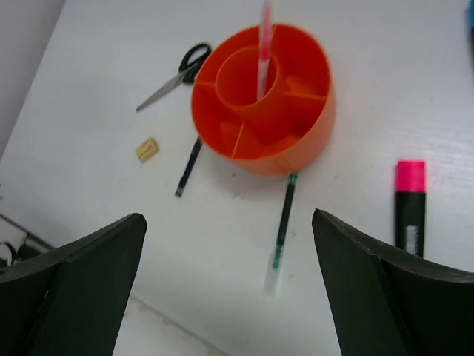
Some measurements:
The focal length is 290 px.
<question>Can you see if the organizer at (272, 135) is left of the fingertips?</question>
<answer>no</answer>
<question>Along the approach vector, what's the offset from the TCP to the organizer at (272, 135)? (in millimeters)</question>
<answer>166mm</answer>
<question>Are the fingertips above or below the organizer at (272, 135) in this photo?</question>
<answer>below</answer>
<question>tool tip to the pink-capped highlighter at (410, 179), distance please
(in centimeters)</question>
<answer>22.9cm</answer>
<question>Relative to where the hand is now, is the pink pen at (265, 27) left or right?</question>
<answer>right</answer>
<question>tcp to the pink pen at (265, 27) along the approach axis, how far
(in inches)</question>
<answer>6.7in</answer>
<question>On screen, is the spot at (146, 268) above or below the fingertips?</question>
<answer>below</answer>
